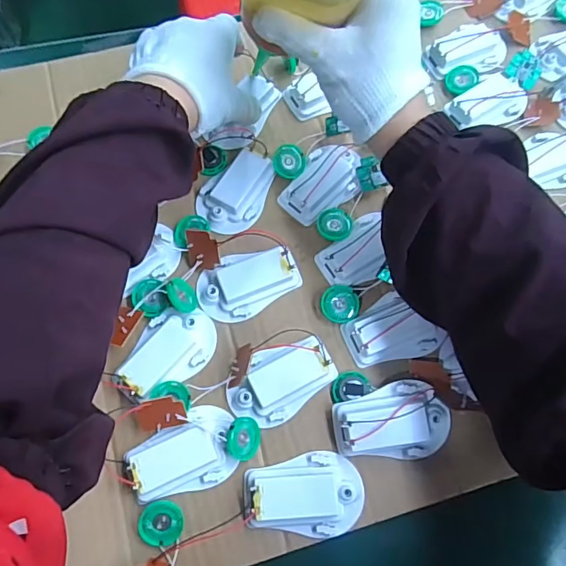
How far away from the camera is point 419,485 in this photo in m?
0.33

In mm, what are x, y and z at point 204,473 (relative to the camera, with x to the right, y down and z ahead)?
(-54, 131, 327)

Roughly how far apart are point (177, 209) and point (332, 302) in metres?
0.15

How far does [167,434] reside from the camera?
33.2cm

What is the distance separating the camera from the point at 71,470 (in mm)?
207

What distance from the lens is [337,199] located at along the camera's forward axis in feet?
1.31

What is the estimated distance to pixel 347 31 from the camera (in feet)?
0.91

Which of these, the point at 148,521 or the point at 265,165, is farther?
the point at 265,165

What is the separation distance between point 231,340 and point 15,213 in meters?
0.18

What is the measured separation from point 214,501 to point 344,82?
28.5cm

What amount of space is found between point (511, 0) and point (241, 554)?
1.742 feet

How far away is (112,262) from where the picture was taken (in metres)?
0.24

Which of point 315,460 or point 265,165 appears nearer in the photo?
point 315,460

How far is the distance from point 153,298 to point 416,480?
0.760ft

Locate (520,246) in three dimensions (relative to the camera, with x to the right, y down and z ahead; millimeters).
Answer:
(130, -20, 260)

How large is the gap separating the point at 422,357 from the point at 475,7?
13.82 inches

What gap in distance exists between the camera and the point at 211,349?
0.36 m

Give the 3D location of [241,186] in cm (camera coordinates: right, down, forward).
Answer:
(-3.4, -7.9, 38.8)

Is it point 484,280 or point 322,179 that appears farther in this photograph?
point 322,179

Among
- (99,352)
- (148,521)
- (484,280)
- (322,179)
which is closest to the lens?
(99,352)

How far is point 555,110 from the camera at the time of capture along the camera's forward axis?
419mm

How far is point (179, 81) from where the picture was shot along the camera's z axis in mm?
313

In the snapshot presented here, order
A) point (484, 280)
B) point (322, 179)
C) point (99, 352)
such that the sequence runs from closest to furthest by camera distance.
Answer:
point (99, 352), point (484, 280), point (322, 179)
